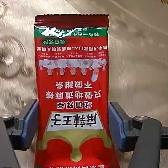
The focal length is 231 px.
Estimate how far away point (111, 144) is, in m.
0.13
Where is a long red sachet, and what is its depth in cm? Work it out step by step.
Location: (71, 85)
Opposite edges: (37, 92), (108, 92)
Size in pixels = 108 - 37 = 71 px
Real size ≈ 4.5 cm
Distance = focal length · real size / size in pixels = 231 · 4.5 / 71 = 14.6 cm
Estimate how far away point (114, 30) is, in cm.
19.2
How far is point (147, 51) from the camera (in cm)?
18.7
